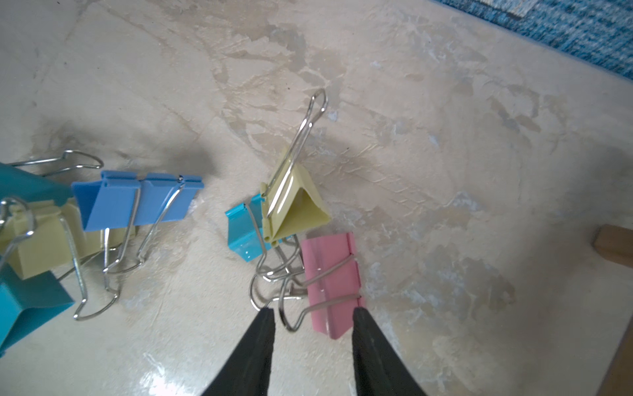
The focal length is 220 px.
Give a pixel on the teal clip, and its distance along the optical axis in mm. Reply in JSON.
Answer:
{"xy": [244, 230], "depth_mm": 133}

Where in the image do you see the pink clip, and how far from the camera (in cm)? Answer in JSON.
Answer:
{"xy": [330, 284], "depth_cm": 13.0}

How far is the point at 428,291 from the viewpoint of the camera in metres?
0.148

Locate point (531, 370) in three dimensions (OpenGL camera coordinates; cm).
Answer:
(13.8, -10.3, -14.0)

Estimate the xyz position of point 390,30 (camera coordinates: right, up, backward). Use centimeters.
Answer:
(6.5, 12.9, -18.6)

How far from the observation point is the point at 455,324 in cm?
14.4

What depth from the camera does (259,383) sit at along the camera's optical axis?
0.252 ft

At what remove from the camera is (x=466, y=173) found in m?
0.163

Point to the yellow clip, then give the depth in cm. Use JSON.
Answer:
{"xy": [294, 205], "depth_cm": 11.3}

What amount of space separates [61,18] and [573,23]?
42.9 cm

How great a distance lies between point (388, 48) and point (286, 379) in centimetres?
23.7

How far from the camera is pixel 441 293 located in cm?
14.8

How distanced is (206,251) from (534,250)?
0.743 ft

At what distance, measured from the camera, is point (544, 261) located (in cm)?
15.2

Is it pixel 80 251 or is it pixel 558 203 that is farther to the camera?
pixel 558 203

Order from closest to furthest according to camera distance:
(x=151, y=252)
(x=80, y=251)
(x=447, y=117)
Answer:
(x=80, y=251), (x=151, y=252), (x=447, y=117)

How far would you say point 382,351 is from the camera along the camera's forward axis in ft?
0.229

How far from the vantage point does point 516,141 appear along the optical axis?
0.553 ft

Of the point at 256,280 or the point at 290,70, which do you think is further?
the point at 290,70

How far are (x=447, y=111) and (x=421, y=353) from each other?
0.531 ft
